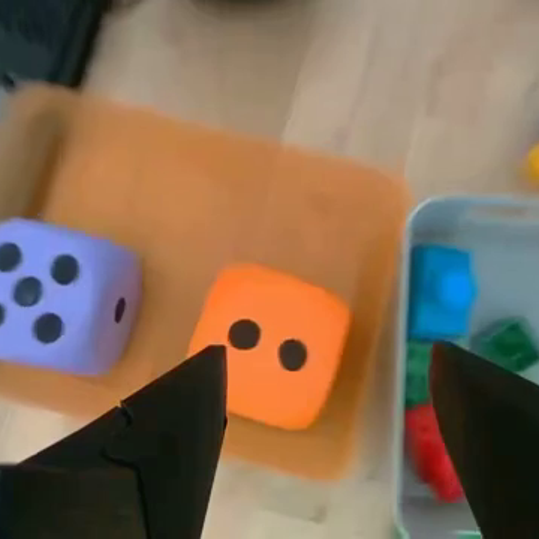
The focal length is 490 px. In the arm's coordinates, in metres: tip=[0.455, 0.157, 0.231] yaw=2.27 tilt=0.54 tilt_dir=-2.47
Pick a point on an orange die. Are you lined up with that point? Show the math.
Orange die: at (265, 348)
Where the gripper would land: (297, 365)
Gap right in the image ≈ -0.016 m
Gap up in the image ≈ 0.010 m
Image right, in the arm's axes = (cos(yaw), sin(yaw)) = (cos(2.27), sin(2.27)) = (-0.644, 0.765)
Image up, in the arm's axes = (-sin(yaw), cos(yaw)) = (-0.765, -0.644)
Move = gap right × image right + gap up × image up = -0.016 × (-0.644, 0.765) + 0.010 × (-0.765, -0.644) = (0.003, -0.019) m
Target = tip + move = (0.455, 0.157) + (0.003, -0.019) = (0.458, 0.138) m
Distance to move = √(0.003² + (-0.019)²) = 0.019 m
Lined up (within 0.02 m)? 0.019 < 0.02, so yes
